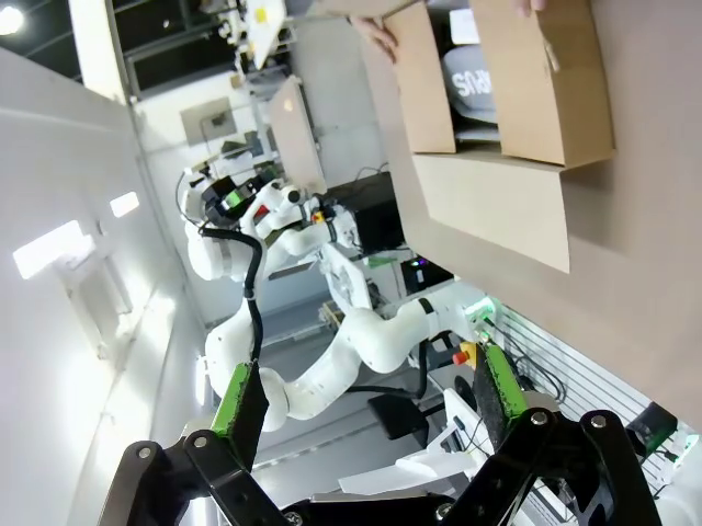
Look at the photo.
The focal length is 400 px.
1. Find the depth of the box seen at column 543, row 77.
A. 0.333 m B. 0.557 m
A
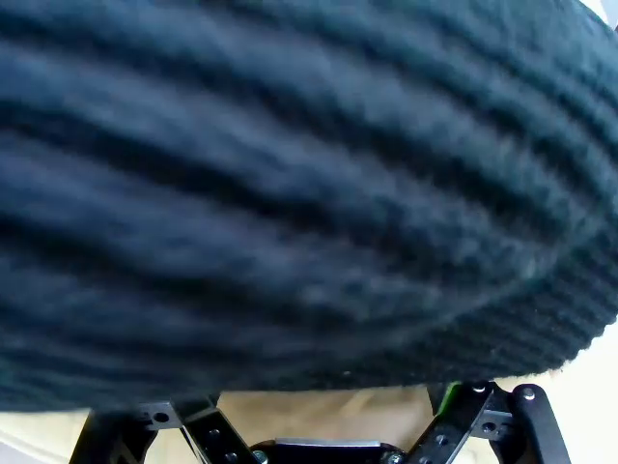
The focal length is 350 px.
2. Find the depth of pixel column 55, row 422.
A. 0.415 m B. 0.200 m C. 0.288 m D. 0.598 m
B
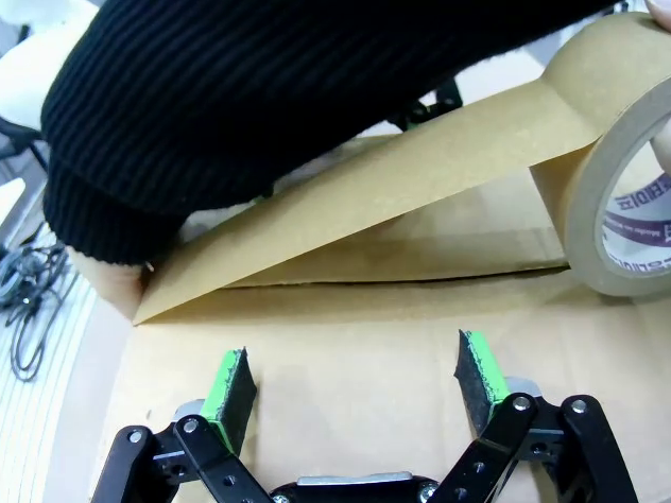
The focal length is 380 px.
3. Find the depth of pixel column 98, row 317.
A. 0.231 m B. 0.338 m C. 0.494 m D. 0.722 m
B
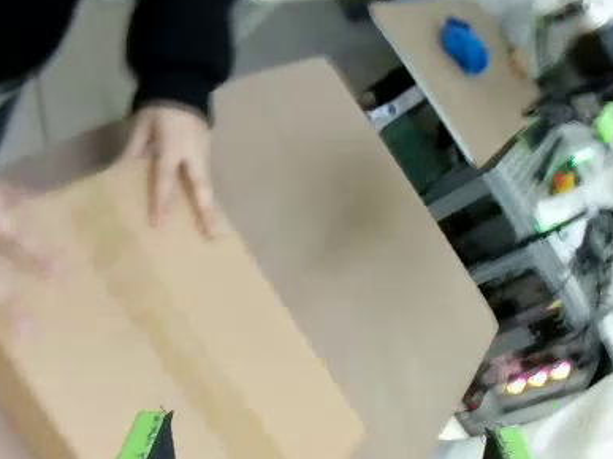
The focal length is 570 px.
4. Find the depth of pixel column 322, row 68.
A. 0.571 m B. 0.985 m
B
